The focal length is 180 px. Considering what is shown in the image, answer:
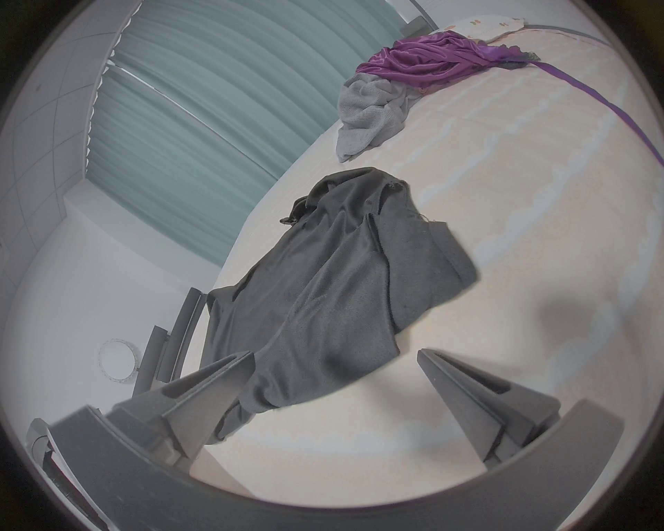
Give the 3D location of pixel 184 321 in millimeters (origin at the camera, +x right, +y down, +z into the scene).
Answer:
(-1742, 663, 1708)

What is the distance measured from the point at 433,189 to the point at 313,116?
1.509 m

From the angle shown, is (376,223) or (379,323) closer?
(379,323)

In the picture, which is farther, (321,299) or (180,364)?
(180,364)

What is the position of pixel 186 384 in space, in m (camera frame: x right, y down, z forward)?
(-0.055, 0.045, 0.048)

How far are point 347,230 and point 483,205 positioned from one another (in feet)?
0.422

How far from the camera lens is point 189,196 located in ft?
5.051

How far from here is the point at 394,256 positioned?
13.4cm

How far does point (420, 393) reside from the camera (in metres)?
0.078

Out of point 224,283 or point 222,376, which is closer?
point 222,376

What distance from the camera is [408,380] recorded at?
86 millimetres

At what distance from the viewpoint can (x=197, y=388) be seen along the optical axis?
4.9 centimetres

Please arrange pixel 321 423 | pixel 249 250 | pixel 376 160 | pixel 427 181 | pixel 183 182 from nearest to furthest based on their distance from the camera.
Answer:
pixel 321 423
pixel 427 181
pixel 376 160
pixel 249 250
pixel 183 182

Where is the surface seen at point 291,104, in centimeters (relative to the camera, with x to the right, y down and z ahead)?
(-31.0, -123.5, 106.7)

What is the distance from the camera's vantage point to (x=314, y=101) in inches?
41.80

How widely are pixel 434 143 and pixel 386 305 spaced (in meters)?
0.199

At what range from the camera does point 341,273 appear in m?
0.167

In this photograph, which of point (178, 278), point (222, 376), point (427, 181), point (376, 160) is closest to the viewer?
point (222, 376)

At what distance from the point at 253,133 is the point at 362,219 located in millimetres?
1612

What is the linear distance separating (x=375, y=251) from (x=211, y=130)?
1836 mm

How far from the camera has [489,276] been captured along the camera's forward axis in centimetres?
8.2

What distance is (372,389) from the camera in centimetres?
9.8

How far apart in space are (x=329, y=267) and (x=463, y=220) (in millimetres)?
124
